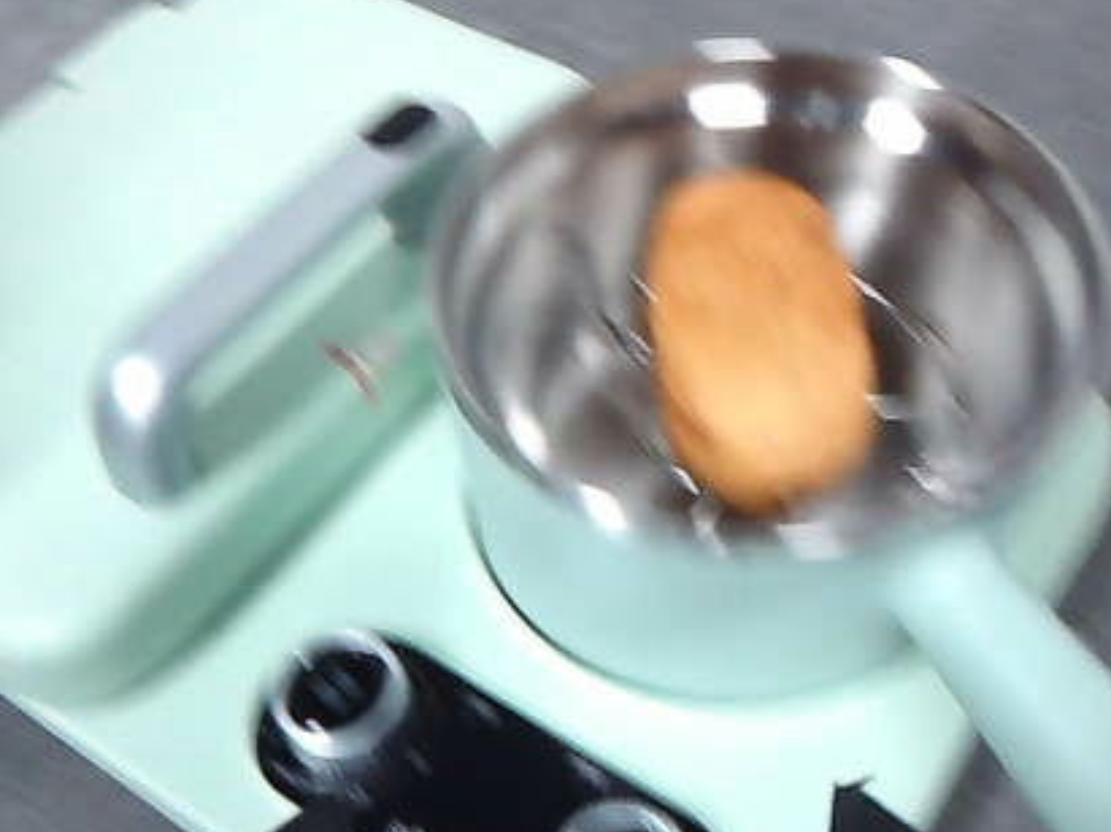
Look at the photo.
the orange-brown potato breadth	0.048 meters
